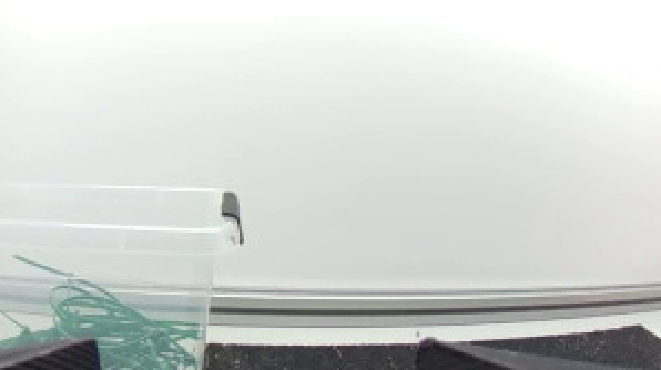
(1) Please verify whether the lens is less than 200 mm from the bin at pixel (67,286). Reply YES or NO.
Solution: NO
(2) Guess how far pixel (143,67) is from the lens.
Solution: 565 mm
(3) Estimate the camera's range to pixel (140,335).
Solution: 311 mm
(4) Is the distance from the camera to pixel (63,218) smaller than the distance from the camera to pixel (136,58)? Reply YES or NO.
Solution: YES
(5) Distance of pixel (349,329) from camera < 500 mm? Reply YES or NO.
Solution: NO
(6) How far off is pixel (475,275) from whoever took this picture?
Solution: 692 mm
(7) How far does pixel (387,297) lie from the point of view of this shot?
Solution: 624 mm
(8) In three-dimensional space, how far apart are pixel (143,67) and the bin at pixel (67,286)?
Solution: 348 mm
